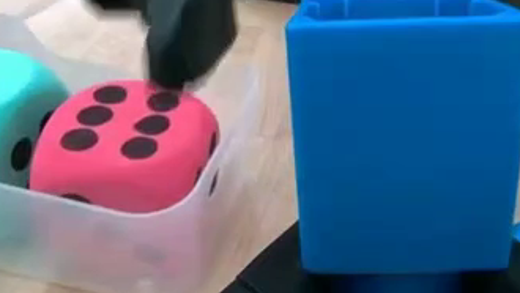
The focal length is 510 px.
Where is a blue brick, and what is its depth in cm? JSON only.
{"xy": [410, 142], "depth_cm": 6.9}
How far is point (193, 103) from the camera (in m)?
0.280
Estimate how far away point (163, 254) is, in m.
0.244
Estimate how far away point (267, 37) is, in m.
0.515
